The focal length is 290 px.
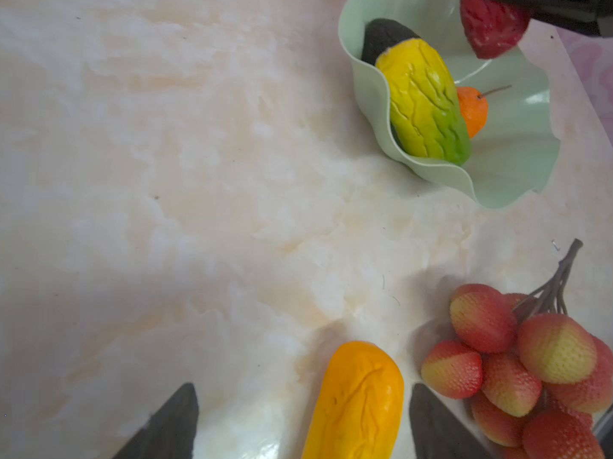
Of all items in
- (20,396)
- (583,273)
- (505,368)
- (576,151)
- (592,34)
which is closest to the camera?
(20,396)

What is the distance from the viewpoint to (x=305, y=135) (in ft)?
0.75

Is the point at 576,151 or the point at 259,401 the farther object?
the point at 576,151

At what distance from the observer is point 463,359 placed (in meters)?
0.19

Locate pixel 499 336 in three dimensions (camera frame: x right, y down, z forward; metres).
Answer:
(0.122, 0.063, 0.181)

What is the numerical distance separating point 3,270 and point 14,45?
0.12 meters

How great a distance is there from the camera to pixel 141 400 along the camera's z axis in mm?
143

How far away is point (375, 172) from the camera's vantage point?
249 mm

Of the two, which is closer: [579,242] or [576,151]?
[579,242]

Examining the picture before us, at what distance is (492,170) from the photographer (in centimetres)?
26.1

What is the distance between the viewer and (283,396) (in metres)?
0.17

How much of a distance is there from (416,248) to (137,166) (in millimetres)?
214

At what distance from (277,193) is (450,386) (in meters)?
0.17

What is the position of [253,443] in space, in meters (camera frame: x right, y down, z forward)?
(-0.030, 0.112, 0.158)

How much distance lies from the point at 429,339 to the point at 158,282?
7.82 inches

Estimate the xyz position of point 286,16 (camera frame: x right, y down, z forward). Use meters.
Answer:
(-0.018, -0.176, 0.257)

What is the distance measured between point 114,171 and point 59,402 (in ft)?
0.37

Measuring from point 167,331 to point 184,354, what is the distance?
1.5cm

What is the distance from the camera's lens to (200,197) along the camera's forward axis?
18.3 centimetres

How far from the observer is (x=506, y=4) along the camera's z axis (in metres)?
0.22

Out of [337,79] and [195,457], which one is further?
[337,79]

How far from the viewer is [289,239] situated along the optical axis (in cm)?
20.0

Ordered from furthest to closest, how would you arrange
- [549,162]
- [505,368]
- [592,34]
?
[549,162] > [592,34] > [505,368]
